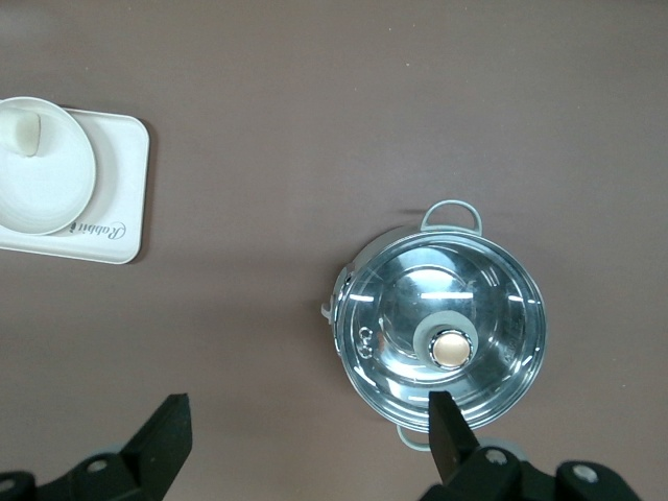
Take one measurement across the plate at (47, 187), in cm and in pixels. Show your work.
Real size ≈ 19.5 cm
Edge pixels: (48, 101), (48, 233)
Size in pixels = 233 - 101 = 132 px
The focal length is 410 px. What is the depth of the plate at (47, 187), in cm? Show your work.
Distance from the camera = focal length × real size / size in pixels = 410 × 19.5 / 132 = 60.6 cm
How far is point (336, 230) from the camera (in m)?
0.599
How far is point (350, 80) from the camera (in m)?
0.579
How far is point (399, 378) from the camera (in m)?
0.554
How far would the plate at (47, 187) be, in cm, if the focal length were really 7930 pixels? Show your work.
Distance from the camera = focal length × real size / size in pixels = 7930 × 19.5 / 132 = 1171.5 cm
